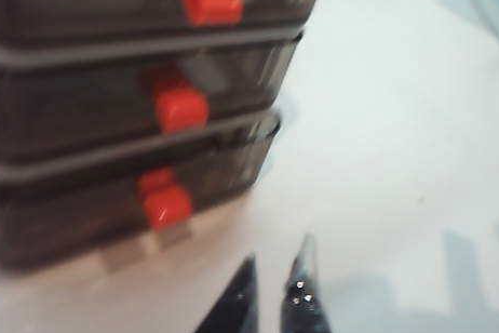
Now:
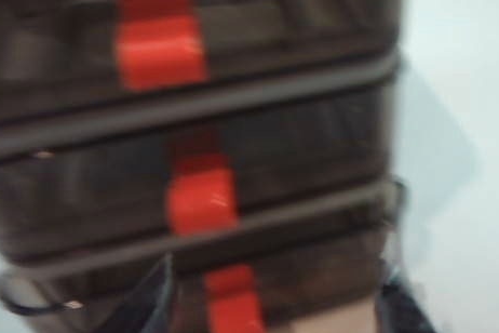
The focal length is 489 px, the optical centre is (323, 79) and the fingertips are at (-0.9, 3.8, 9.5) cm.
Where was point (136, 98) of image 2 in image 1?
[146, 34]
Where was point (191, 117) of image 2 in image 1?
[180, 51]
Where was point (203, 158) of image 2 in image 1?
[178, 82]
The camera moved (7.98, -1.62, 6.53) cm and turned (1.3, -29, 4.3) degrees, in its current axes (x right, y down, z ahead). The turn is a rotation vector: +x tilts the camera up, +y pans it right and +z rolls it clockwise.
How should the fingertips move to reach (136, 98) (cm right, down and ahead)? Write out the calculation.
Same point in image 1: (146, 34)
Lens distortion: small
Without the rotation = (146, 34) rotated by (-1.3, 29, -4.3) degrees = (399, 51)
Parallax in x = 399 - 136 = 263 px
Pixels from centre = 399 - 323 = 76 px
Depth = (focal length × move right - pixels from centre × move ahead) / parallax = (489 × 7.98 - 76 × 6.53) / 263 = (3902.22 - 496.28) / 263 = 3405.94 / 263 = 13.0 cm
Right of the camera = (x - centre x) × depth / focal length = (136 - 323) × 13.0 / 489 = -5.0 cm
Down from the camera = (y - centre y) × depth / focal length = (98 - 79) × 13.0 / 489 = 0.5 cm
From the fingertips = (right, down, depth) - fingertips = (-5.0, 0.5, 13.0) - (-0.9, 3.8, 9.5) = (-4.1, -3.3, 3.5) cm
Between the fingers? no
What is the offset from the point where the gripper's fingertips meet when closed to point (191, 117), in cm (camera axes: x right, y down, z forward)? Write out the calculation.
Same point in image 1: (180, 51)
Lens distortion: small
Without the rotation = (180, 51) rotated by (-1.3, 29, -4.3) degrees = (432, 64)
Parallax in x = 432 - 191 = 241 px
Pixels from centre = 432 - 323 = 109 px
Depth = (focal length × move right - pixels from centre × move ahead) / parallax = (489 × 7.98 - 109 × 6.53) / 241 = (3902.22 - 711.77) / 241 = 3190.45 / 241 = 13.2 cm
Right of the camera = (x - centre x) × depth / focal length = (191 - 323) × 13.2 / 489 = -3.6 cm
Down from the camera = (y - centre y) × depth / focal length = (117 - 79) × 13.2 / 489 = 1.0 cm
From the fingertips = (right, down, depth) - fingertips = (-3.6, 1.0, 13.2) - (-0.9, 3.8, 9.5) = (-2.7, -2.8, 3.7) cm
Between the fingers? no
